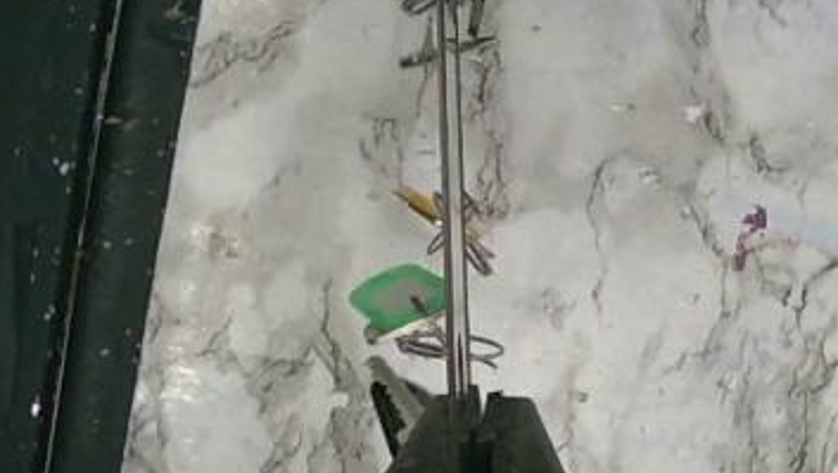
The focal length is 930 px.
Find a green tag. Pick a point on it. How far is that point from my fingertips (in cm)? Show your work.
Where the fingertips would meet: pixel (492, 419), depth ≈ 14.9 cm
Green tag: pixel (404, 295), depth ≈ 33.9 cm
Ahead = object depth - fingertip depth = 33.9 - 14.9 = 19.0 cm
Right of the fingertips ≈ -4.0 cm
Down from the fingertips ≈ -2.0 cm
Straight-line distance = √(ahead² + right² + down²) = √(19.0² + (-4.0)² + (-2.0)²) = 19.5 cm
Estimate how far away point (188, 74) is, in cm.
32.2
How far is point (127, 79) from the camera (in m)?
0.32
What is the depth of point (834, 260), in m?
0.35
